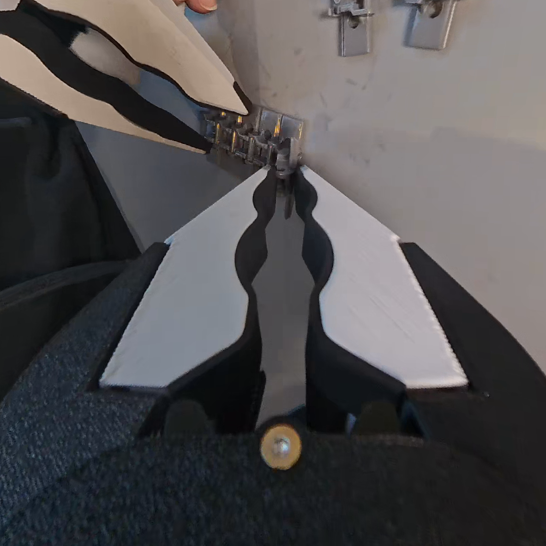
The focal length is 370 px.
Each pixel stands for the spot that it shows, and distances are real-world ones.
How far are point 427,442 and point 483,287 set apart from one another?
0.088 m

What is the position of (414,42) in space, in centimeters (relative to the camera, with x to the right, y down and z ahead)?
(4.5, -7.4, 10.5)

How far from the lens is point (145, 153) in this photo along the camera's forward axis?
24.2 centimetres

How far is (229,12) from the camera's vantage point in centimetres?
15.2

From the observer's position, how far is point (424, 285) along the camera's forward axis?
0.084 metres

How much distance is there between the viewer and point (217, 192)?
0.206 m

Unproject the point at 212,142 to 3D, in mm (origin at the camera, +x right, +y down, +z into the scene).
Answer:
(-31, -70, 186)

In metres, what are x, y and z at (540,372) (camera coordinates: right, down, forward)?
(0.047, 0.016, 0.068)

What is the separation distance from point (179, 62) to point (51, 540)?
0.138 meters

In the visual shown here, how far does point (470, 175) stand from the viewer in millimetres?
114

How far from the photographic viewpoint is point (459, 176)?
11.6 cm

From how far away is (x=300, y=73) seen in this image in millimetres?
140

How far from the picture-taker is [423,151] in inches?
4.74

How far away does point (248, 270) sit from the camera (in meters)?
0.106
